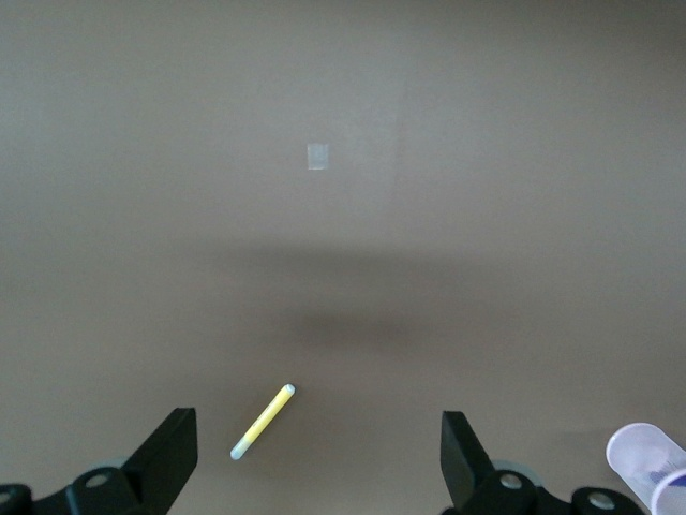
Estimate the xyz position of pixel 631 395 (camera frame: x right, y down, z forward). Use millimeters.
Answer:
(374, 174, 538)

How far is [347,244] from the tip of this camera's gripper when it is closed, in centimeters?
35.9

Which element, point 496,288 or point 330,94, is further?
point 496,288

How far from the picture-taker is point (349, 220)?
0.507m

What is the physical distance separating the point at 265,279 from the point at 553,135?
1.264 ft

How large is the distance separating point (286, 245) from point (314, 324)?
0.354 feet

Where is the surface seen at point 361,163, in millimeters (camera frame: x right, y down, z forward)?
(18, -117, 494)

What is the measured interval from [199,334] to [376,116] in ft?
1.157

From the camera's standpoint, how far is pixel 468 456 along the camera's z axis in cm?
11.7

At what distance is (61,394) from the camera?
56.6cm

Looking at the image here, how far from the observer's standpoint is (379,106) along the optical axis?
1.577 feet

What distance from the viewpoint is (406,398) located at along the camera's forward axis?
549 mm

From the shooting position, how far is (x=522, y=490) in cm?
10.0

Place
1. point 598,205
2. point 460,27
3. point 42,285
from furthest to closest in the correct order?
point 42,285
point 598,205
point 460,27

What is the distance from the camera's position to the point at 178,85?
19.03 inches

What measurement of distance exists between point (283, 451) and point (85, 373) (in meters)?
0.289

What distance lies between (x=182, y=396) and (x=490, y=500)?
0.543m

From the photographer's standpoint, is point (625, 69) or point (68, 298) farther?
point (68, 298)

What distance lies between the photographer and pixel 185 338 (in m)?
0.544

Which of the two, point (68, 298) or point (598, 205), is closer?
point (598, 205)

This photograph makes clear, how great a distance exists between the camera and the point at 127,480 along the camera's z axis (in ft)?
0.350

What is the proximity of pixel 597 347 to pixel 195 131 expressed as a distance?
1.862 feet

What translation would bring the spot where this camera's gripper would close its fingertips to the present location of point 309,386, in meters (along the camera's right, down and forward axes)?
(-0.039, 0.103, 0.386)

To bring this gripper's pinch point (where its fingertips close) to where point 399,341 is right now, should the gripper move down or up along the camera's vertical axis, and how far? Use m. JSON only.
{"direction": "down", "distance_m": 0.040}

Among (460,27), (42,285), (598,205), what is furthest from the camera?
(42,285)

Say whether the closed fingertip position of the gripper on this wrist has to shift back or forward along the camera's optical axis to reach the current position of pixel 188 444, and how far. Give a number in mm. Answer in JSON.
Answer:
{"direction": "back", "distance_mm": 20}

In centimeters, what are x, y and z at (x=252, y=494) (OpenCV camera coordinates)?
(-13.3, 32.9, 58.5)
